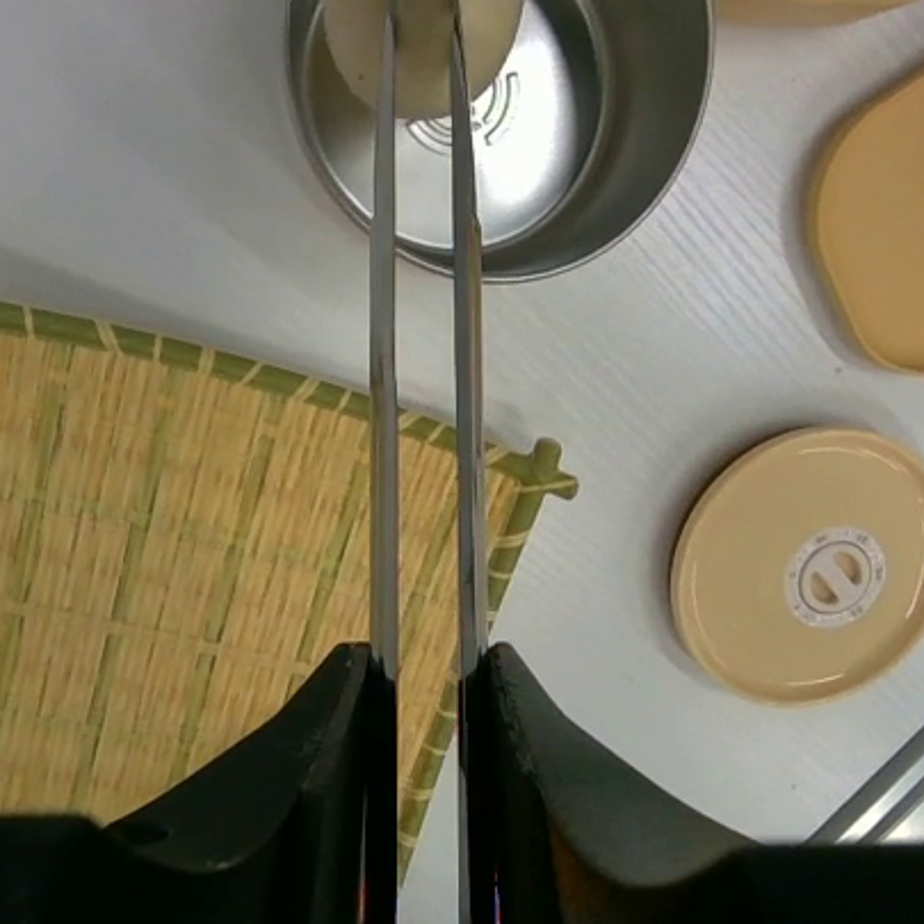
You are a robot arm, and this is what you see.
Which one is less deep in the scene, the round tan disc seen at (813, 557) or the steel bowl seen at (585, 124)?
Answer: the steel bowl
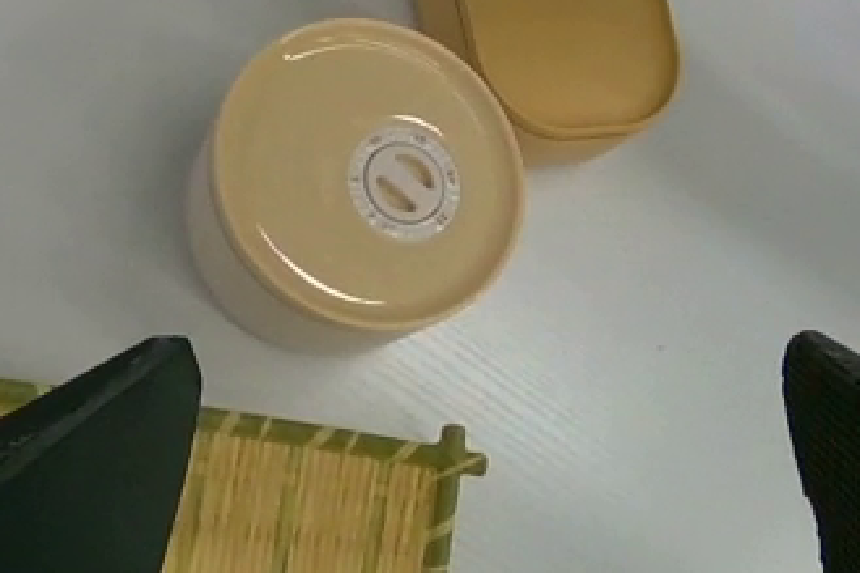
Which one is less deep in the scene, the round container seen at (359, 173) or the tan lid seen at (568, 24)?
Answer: the round container
